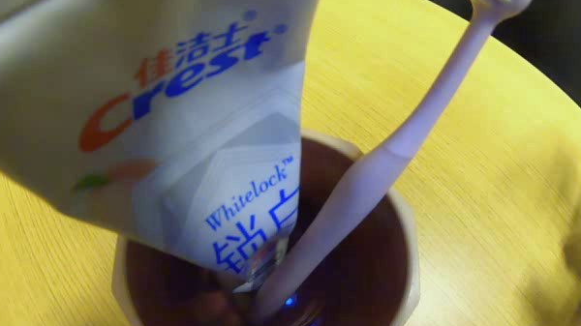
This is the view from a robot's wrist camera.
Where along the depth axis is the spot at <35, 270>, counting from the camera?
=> 0.164 meters.
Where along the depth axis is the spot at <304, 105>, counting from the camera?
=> 0.248 meters.
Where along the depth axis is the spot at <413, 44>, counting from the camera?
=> 0.310 meters.
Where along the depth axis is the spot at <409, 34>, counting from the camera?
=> 0.319 meters.
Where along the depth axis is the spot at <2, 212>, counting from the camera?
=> 0.184 meters.
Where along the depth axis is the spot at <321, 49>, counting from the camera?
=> 0.287 meters.
